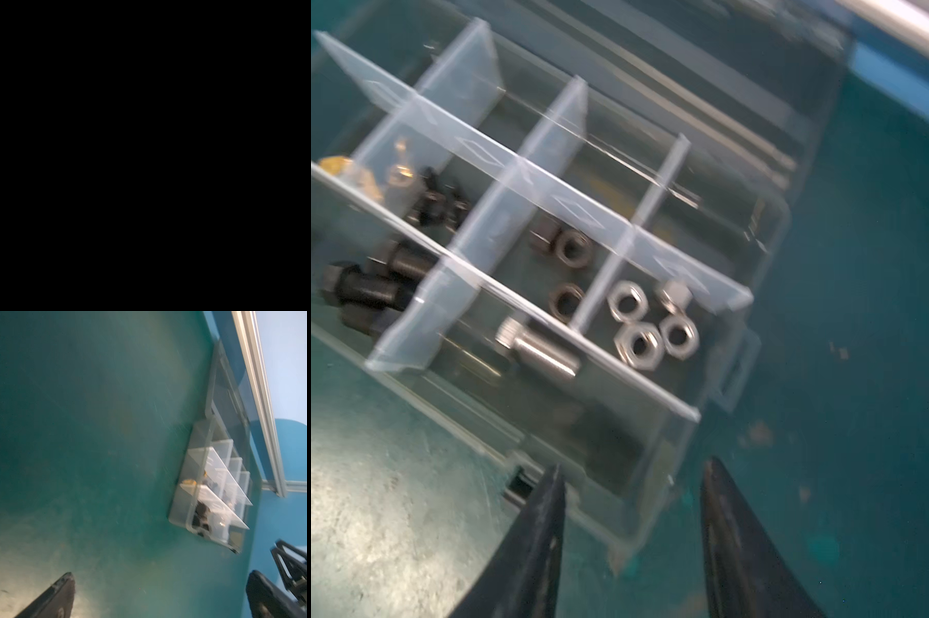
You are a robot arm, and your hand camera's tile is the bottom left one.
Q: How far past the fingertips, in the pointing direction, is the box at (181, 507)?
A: 15.9 cm.
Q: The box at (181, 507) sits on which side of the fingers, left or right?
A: Hmm, right.
